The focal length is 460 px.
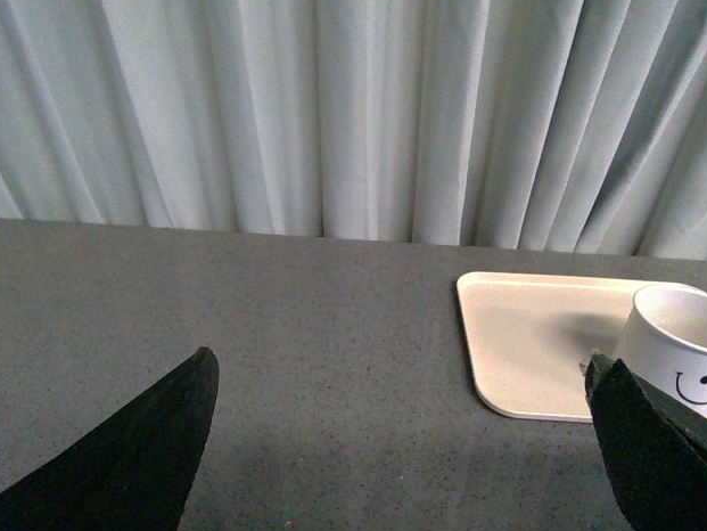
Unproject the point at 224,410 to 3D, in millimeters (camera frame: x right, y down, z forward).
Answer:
(-110, 124, 388)

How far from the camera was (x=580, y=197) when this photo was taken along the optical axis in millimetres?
592

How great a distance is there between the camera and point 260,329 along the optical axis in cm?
48.5

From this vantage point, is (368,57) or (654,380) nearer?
(654,380)

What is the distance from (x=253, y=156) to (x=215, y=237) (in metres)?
0.148

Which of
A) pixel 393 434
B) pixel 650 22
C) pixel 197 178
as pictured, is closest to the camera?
pixel 393 434

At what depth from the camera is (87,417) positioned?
1.248 ft

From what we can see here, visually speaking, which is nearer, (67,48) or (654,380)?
(654,380)

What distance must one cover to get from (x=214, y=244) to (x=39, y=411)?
1.066 feet

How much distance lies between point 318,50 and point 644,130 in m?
0.401

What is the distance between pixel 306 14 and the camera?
0.535 metres

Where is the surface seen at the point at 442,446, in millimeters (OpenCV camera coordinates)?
(71, 144, 361)

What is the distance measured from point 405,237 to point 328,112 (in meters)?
0.222

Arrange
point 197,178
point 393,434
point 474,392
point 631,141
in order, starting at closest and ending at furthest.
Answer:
point 393,434, point 474,392, point 631,141, point 197,178

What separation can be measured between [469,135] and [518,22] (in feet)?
0.428

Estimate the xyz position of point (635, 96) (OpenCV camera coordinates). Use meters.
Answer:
(0.318, -0.191, 0.507)

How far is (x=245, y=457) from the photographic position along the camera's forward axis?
34.9 centimetres

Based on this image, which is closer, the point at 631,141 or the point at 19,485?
the point at 19,485

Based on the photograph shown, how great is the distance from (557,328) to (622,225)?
24.7cm

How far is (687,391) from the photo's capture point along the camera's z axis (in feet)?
1.180

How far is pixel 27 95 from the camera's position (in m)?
0.598

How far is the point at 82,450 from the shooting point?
0.069 meters

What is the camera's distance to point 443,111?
550 mm
